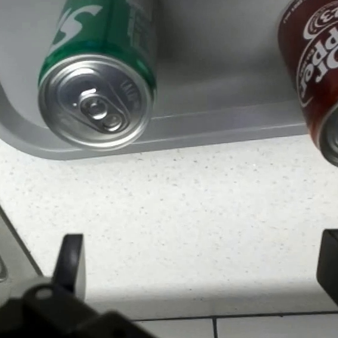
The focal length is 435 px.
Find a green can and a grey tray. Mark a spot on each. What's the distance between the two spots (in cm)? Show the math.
Green can: pixel (99, 85), depth ≈ 19.3 cm
Grey tray: pixel (211, 74), depth ≈ 30.2 cm
Offset in the image plane ≈ 8.1 cm
Depth offset = 30.2 - 19.3 = 10.9 cm
Distance = √(offset in the image plane² + depth offset²) = √(8.1² + 10.9²) = 13.6 cm
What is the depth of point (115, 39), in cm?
19.1
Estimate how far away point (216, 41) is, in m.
0.283
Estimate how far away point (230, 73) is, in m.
0.301
